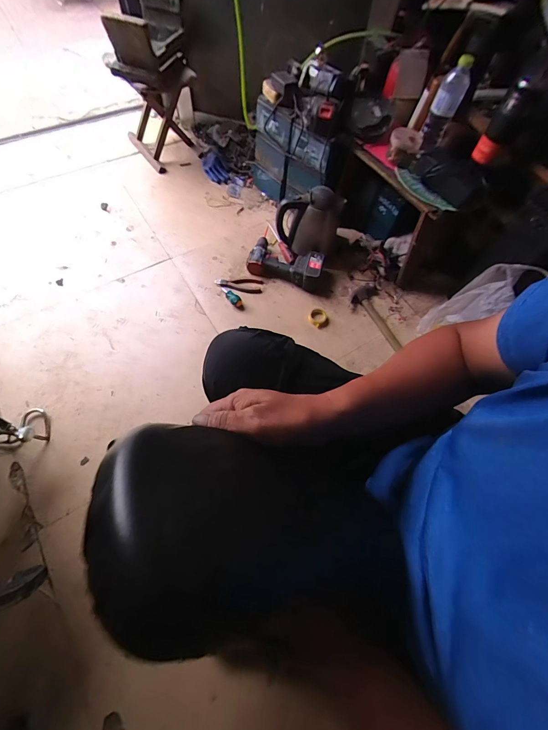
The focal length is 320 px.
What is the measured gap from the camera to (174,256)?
3.673 ft

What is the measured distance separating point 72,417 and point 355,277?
0.968 meters

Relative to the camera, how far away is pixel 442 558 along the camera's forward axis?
0.924 ft

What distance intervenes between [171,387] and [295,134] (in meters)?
0.896

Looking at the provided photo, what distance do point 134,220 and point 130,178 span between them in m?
0.214

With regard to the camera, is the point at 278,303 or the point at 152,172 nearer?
the point at 278,303

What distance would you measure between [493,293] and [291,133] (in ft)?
2.600

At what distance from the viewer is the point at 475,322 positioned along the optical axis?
39.6 cm

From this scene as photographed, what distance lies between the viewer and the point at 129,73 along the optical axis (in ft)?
3.452

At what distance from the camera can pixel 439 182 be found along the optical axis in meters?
0.911

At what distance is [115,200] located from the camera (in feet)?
3.968

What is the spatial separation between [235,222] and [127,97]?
943 mm

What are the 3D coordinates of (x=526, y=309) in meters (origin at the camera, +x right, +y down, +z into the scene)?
(0.234, -0.052, 0.299)

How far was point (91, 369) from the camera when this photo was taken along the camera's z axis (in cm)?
91.7

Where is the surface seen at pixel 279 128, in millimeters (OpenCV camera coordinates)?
(17, -783, 1072)

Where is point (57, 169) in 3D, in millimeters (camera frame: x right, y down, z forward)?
(-885, -803, 1334)

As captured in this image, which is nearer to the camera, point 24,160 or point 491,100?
point 491,100

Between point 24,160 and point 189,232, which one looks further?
point 24,160

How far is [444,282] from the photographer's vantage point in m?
1.173

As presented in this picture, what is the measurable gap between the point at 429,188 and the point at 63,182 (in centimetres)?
131.6

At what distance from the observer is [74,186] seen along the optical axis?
1.250 metres

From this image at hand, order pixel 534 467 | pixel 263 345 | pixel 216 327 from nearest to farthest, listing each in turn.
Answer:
1. pixel 534 467
2. pixel 263 345
3. pixel 216 327

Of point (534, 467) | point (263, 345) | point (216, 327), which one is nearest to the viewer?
point (534, 467)
